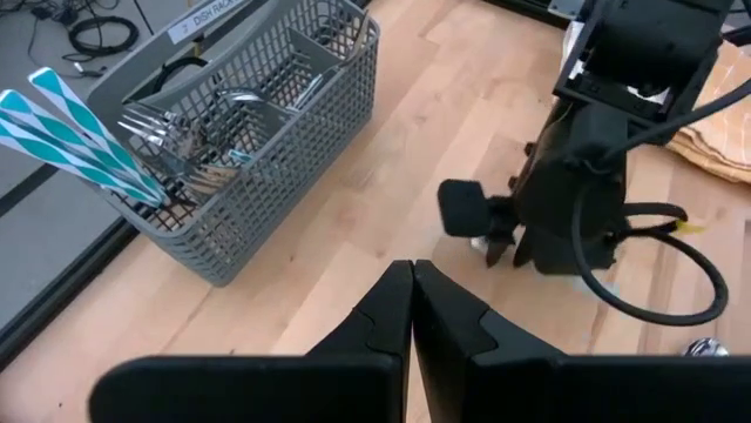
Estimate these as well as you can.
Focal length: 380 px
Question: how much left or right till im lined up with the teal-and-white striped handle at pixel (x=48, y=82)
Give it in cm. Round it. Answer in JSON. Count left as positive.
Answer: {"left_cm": 21}

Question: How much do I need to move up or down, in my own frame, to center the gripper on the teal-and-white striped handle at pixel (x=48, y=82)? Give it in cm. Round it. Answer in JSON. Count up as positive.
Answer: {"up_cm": 5}

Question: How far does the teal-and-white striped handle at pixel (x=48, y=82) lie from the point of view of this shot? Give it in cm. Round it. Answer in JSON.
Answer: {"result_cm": 23}

